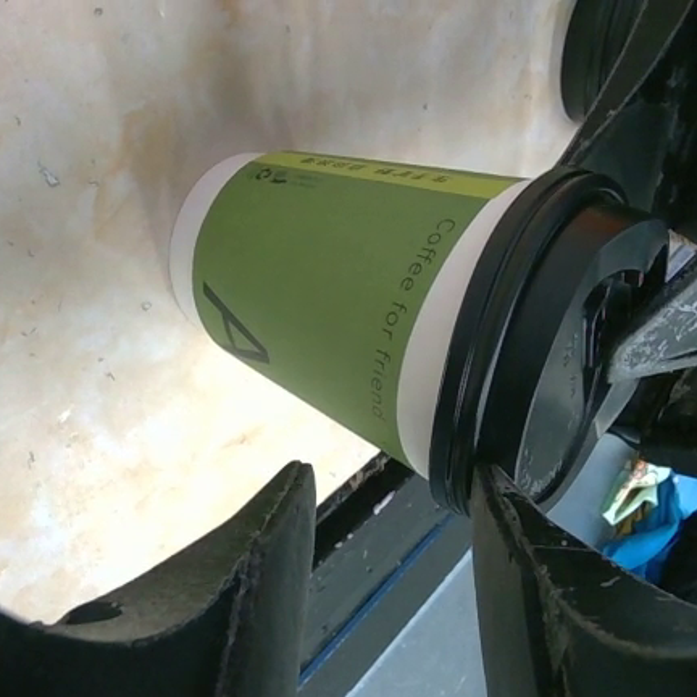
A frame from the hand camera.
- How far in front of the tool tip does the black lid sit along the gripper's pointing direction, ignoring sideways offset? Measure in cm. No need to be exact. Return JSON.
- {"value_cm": 3}
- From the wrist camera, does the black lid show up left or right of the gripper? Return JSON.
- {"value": "right"}
